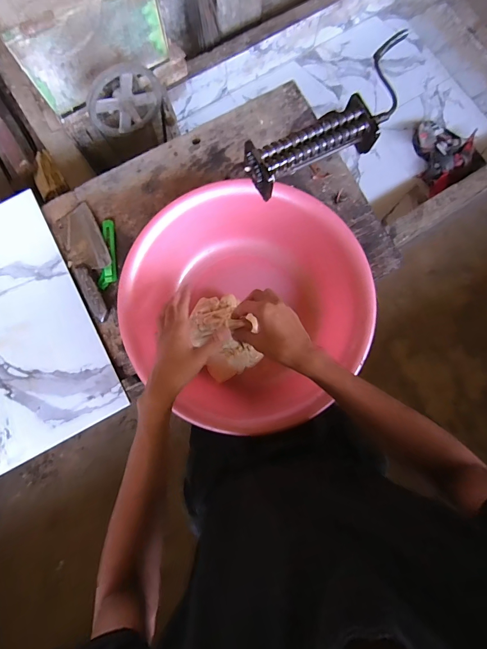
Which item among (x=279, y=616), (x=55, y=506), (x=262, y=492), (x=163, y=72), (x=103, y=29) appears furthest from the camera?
(x=55, y=506)

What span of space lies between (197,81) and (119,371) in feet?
4.711

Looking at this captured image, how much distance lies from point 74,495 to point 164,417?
4.096 feet

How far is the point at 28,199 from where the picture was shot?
703 millimetres

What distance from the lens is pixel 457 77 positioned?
168.5 cm

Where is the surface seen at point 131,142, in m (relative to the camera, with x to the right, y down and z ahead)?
(-0.342, -0.557, 1.050)

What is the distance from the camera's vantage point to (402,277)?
1.640 metres

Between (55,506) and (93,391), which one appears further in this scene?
(55,506)

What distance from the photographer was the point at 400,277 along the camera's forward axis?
164.6cm

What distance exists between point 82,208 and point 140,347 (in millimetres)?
363

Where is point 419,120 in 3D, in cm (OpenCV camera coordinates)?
(85.6, -99.6, 166.4)

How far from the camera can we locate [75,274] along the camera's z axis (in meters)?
0.684

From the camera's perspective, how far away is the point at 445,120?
1.689m

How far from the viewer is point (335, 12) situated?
160.4 cm

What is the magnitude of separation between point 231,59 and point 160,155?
114.3 centimetres

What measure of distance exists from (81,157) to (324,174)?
28.13 inches

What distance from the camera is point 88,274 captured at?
67.9 centimetres

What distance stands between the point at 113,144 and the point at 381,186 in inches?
48.19

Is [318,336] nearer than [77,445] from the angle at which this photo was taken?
Yes

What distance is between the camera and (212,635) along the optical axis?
233 mm

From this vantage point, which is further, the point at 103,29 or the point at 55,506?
the point at 55,506

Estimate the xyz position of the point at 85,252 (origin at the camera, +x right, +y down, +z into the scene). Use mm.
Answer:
(-318, -146, 697)

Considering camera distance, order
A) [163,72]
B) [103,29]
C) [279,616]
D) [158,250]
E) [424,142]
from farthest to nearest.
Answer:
[424,142], [163,72], [103,29], [158,250], [279,616]
